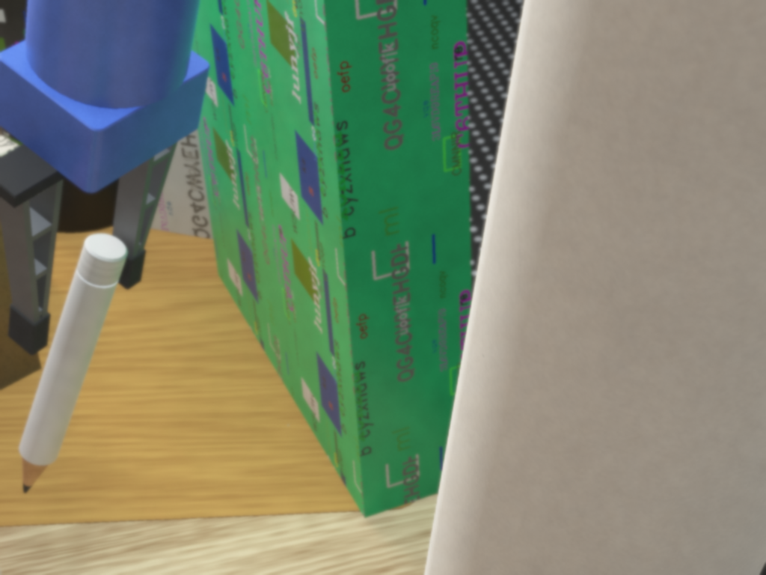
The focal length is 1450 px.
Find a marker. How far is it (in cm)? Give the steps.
Position in the image: (71, 353)
Edges: (47, 357), (87, 370)
Size in pixels = sqrt((87 - 47)^2 + (370 - 357)^2) = 42 px
Real size: about 1.7 cm
Distance from the camera = focal length * real size / size in pixels = 1450 * 1.7 / 42 = 58.7 cm
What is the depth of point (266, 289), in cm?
73.2
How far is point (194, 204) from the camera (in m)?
0.859
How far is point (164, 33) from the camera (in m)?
0.476
